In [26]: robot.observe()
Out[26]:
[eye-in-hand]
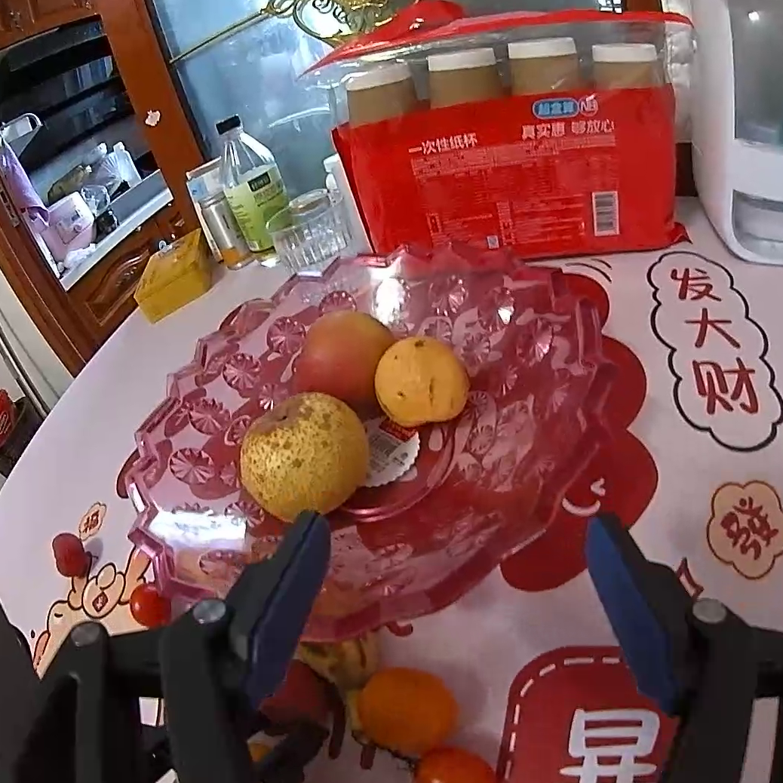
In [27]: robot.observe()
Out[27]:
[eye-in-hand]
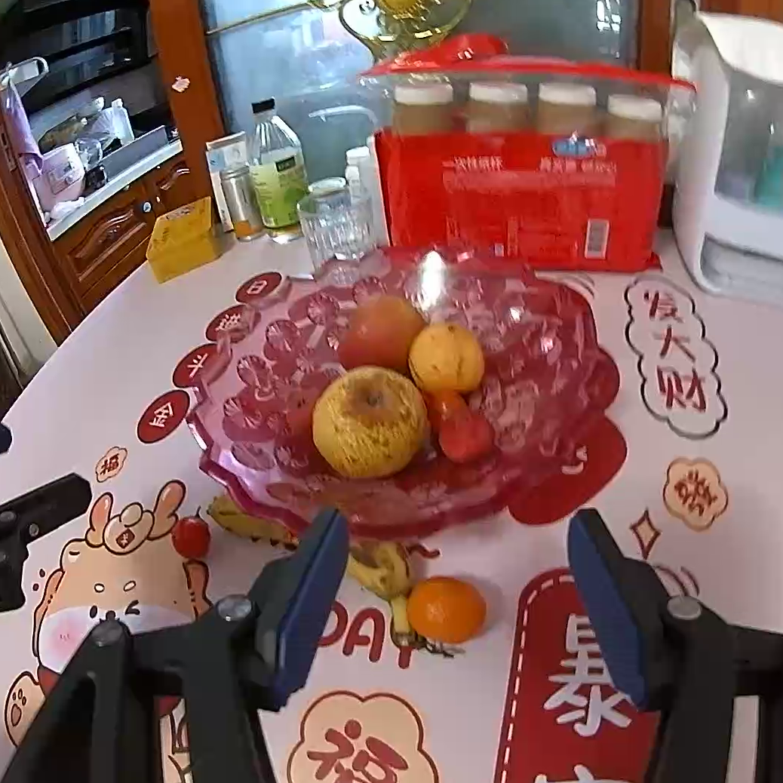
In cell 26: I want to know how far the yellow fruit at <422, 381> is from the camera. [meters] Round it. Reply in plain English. That's 0.25 m.
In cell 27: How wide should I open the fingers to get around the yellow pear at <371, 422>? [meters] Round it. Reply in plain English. Looks like 0.07 m.
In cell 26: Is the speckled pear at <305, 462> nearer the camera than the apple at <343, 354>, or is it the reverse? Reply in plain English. That's the speckled pear.
